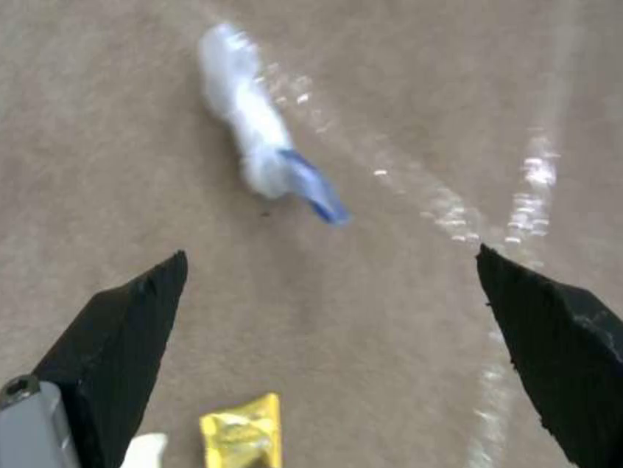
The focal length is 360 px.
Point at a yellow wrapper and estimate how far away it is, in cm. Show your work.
Location: (241, 439)
Endpoints: (204, 454), (280, 429)
Span in the image = √((280 - 204)² + (454 - 429)²) = 80 px
Actual span ≈ 7.5 cm
Depth = focal length × actual span / span in the image = 360 × 7.5 / 80 = 33.8 cm
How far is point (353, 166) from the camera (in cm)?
43.5
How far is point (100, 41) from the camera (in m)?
0.378
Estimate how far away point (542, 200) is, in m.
0.501
